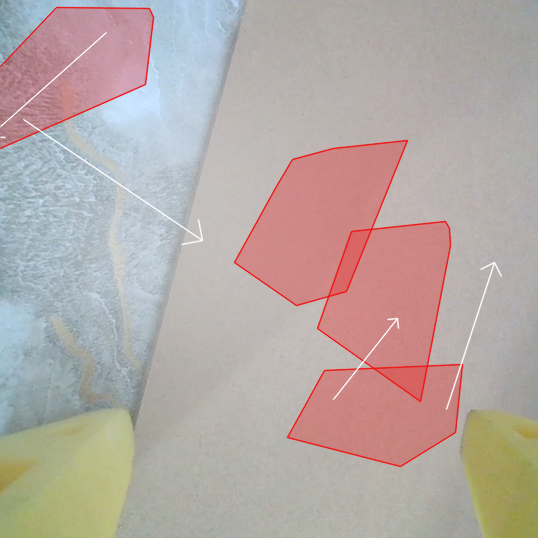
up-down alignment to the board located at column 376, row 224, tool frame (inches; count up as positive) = 0.9
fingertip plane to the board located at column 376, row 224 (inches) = 2.8
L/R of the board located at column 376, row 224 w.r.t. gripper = right
